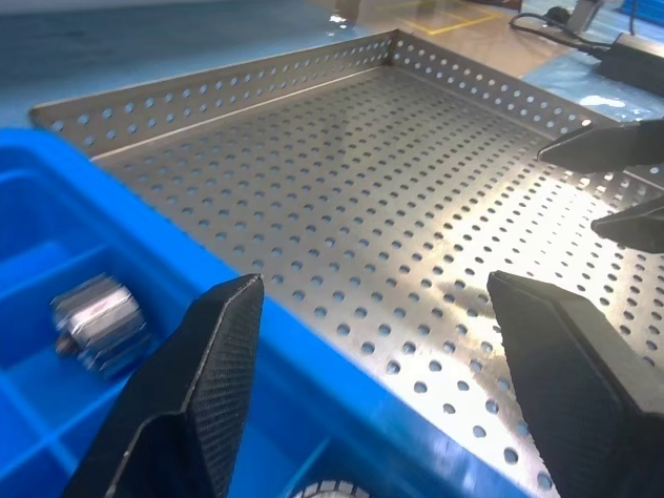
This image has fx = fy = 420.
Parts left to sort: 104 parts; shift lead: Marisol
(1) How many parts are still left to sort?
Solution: 104 parts
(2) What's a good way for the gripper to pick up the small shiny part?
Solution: Line the fingers up on opposite sides of it and close gently so it doesn't slip or knock the dividers.
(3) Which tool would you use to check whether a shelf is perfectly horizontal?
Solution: A spirit level
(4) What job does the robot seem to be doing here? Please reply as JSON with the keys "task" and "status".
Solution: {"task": "moving metal parts between a blue divided bin and a perforated metal tray", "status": "no part is visibly held in the gripper"}
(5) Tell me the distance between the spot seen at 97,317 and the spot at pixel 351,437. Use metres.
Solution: Looks like 0.099 meters.
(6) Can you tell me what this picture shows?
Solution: Dark ridged gripper fingers hover over a blue divided bin holding metal parts, next to a shiny metal tray full of round holes.
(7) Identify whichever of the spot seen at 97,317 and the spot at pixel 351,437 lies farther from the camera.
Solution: The spot seen at 97,317 lies farther out.
